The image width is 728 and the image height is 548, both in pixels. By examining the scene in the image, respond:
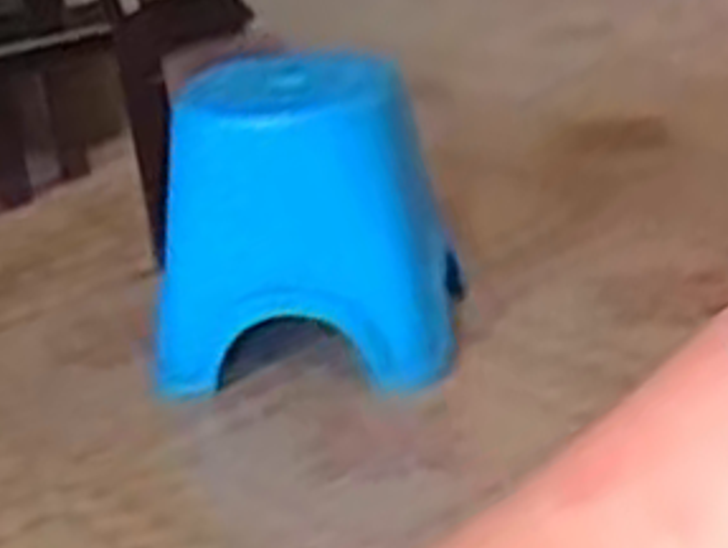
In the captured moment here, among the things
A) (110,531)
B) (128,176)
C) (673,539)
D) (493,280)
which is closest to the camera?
(673,539)

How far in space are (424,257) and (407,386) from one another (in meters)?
0.17

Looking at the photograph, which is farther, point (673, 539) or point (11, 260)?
point (11, 260)

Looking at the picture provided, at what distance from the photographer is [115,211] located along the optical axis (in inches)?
103.65

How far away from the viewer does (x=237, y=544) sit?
5.224 ft

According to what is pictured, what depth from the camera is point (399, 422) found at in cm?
179.4

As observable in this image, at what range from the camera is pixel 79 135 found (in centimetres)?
289.3

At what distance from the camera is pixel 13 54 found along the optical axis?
7.162 feet

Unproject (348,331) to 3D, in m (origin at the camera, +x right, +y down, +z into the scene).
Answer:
(-0.016, 0.058, 1.847)

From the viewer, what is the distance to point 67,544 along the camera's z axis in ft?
5.24

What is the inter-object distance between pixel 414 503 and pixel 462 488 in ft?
0.21

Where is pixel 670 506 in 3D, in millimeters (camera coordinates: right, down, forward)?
(44, 33, 260)

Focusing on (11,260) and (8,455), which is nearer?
(8,455)

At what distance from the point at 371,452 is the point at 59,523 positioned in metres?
0.30

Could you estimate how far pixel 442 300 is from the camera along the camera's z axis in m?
1.95

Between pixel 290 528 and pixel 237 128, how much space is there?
453 millimetres

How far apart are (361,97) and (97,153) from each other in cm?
93.8

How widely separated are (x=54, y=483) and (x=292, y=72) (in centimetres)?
53.1

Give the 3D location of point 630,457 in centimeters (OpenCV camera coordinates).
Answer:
(3.9, 2.7, 27.1)

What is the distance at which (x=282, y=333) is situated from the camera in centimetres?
187.3

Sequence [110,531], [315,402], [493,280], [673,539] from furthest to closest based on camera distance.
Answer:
[493,280], [315,402], [110,531], [673,539]

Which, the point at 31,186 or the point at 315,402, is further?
the point at 31,186

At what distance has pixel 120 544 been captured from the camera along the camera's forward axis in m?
1.60
